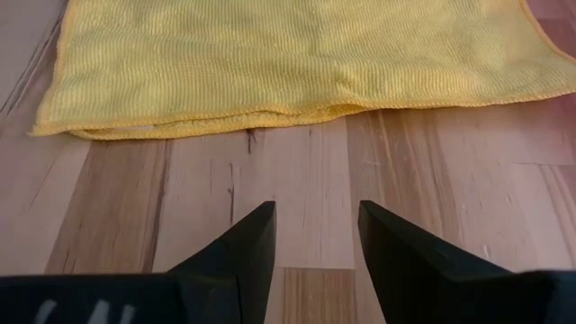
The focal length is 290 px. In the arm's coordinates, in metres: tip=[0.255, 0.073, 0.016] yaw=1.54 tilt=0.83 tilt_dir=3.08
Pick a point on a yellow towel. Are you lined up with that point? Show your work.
Yellow towel: pixel (178, 67)
Where the gripper would land if lowered straight down: (310, 231)
Gap right in the picture ≈ -0.074 m
Gap up in the picture ≈ 0.090 m
Picture right, in the arm's axes = (cos(yaw), sin(yaw)) = (cos(1.54), sin(1.54)) = (0.031, 1.000)
Picture up, in the arm's axes = (-sin(yaw), cos(yaw)) = (-1.000, 0.031)
Move = gap right × picture right + gap up × picture up = -0.074 × (0.031, 1.000) + 0.090 × (-1.000, 0.031) = (-0.092, -0.071) m
Target = tip + move = (0.255, 0.073) + (-0.092, -0.071) = (0.163, 0.002) m
Length of the move = √((-0.092)² + (-0.071)²) = 0.116 m
Lined up (within 0.02 m)? 0.116 ≥ 0.02, so no
